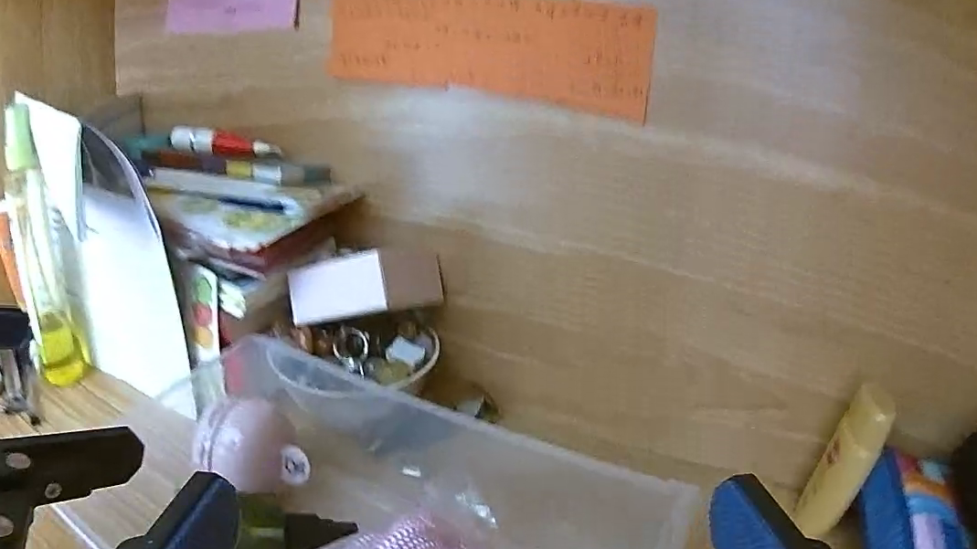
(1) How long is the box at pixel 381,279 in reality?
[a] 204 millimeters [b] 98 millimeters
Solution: b
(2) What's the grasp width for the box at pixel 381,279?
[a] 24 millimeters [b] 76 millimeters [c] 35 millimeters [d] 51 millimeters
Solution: c
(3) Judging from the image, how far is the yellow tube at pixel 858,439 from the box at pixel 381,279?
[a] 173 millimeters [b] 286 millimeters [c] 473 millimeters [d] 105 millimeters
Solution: b
